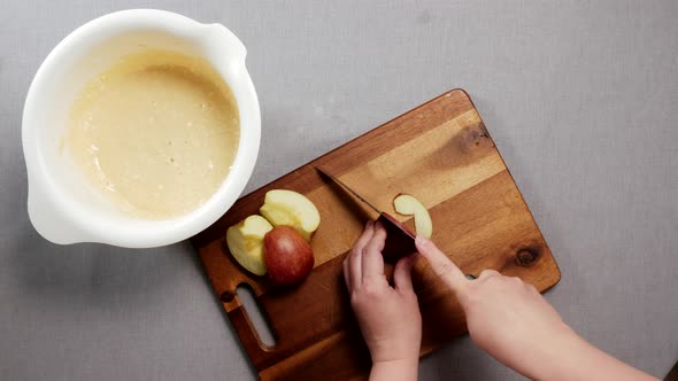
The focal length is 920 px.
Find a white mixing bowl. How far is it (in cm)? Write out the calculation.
Position in the image: (54, 103)
Opposite edges: (45, 236), (199, 23)
Apparent size = √((199 − 45)² + (236 − 23)²) = 263 px
Actual size ≈ 27.4 cm
Depth = focal length × actual size ÷ apparent size = 920 × 27.4 ÷ 263 = 95.8 cm
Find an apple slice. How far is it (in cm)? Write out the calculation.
Position in the image: (249, 242)
Opposite edges: (248, 217), (251, 272)
Apparent size = √((251 − 248)² + (272 − 217)²) = 55 px
Actual size ≈ 6.5 cm
Depth = focal length × actual size ÷ apparent size = 920 × 6.5 ÷ 55 = 108.7 cm
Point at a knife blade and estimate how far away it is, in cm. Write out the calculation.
Position in the image: (388, 222)
Opposite edges: (317, 166), (410, 253)
Apparent size = √((410 − 317)² + (253 − 166)²) = 127 px
Actual size ≈ 14.8 cm
Depth = focal length × actual size ÷ apparent size = 920 × 14.8 ÷ 127 = 107.2 cm
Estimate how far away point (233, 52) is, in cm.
95.5
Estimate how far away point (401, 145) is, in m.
1.10
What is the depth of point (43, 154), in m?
0.95
